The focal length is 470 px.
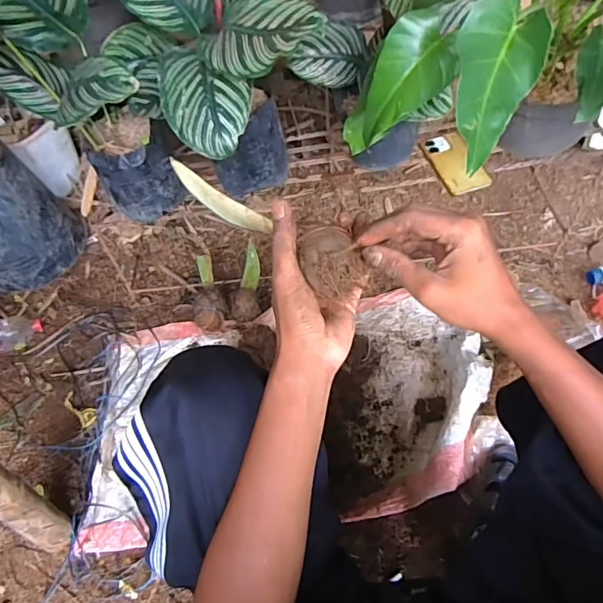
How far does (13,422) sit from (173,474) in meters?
0.847

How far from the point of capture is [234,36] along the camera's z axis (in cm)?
70.5

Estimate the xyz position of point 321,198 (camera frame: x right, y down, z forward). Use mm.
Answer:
(53, -294, 1424)

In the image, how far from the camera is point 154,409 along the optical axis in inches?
15.33

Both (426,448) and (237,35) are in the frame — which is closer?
(237,35)

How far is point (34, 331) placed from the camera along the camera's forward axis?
1196 millimetres

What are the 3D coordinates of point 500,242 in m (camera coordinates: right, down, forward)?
(0.503, -0.141, 1.263)

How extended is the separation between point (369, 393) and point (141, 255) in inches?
30.53

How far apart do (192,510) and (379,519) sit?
21.14 inches

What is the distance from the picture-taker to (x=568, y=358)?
35.8cm

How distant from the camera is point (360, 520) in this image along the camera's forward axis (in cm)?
78.7

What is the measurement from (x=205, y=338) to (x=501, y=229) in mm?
808

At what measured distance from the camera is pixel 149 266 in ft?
4.332

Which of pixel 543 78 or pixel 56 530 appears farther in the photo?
pixel 543 78

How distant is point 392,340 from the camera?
1040 millimetres

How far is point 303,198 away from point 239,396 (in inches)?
44.32

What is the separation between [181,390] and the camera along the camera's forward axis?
390mm

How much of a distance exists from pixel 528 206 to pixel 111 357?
1134 millimetres

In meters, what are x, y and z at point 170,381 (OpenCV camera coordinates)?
(-0.116, 0.071, 0.398)

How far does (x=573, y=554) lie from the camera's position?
0.393 metres

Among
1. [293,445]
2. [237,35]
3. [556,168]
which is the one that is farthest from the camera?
[556,168]

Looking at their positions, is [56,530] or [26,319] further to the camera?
[26,319]

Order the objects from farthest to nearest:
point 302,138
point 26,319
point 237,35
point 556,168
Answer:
point 302,138 > point 556,168 > point 26,319 > point 237,35
